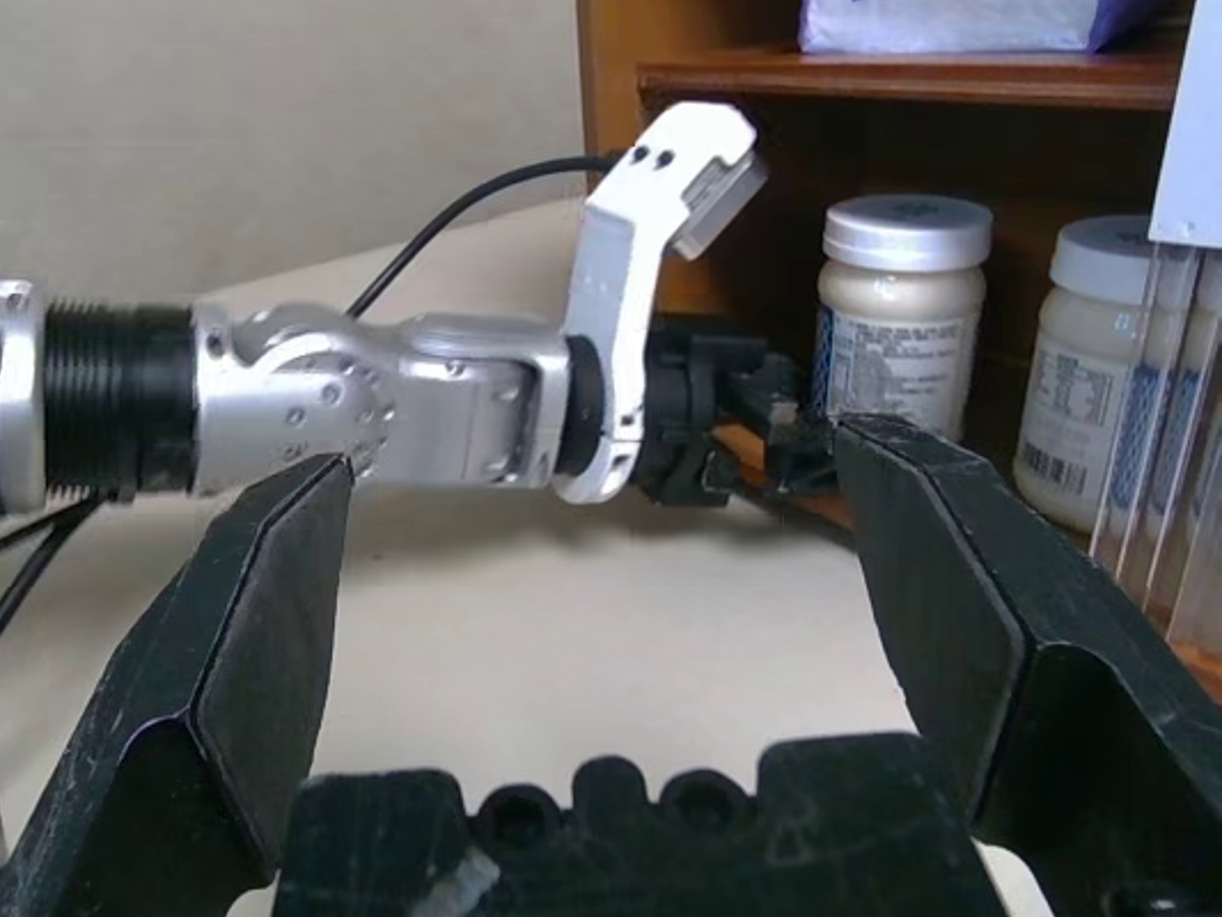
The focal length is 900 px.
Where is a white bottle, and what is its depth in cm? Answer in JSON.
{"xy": [904, 287], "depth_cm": 26.7}
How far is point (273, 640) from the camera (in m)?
0.080
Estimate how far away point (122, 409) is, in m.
0.228
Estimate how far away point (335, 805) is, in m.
0.061
